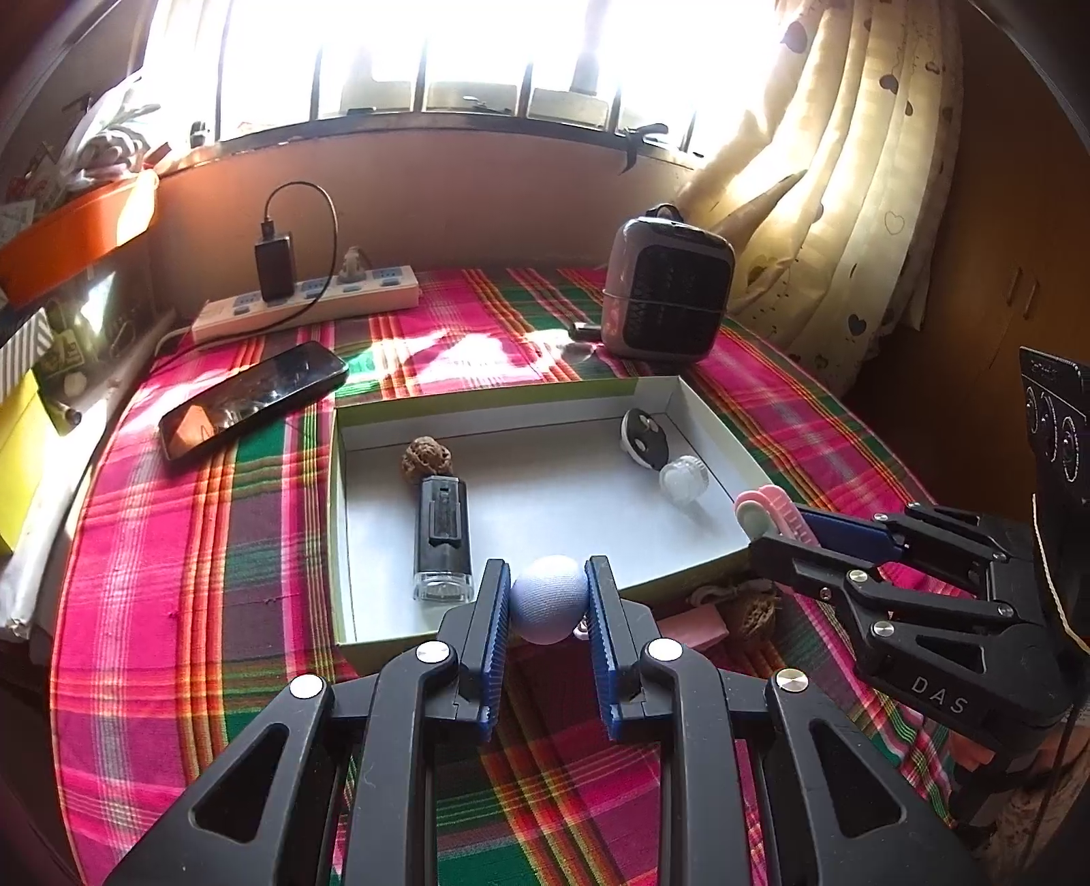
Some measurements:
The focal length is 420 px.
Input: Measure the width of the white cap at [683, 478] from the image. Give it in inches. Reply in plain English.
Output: The white cap at [683, 478] measures 1.1 inches across.
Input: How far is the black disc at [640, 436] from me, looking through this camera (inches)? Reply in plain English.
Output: The black disc at [640, 436] appears at a camera distance of 10.3 inches.
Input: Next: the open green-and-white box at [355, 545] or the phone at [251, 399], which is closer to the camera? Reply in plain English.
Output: In the depth comparison of the open green-and-white box at [355, 545] and the phone at [251, 399], the closer one is the open green-and-white box.
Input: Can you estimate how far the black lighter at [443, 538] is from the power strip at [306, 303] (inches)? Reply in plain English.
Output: The real-world distance between the power strip at [306, 303] and the black lighter at [443, 538] is approximately 12.5 inches.
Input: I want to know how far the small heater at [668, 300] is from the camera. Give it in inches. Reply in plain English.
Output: The distance from the camera to the small heater at [668, 300] is 13.1 inches.
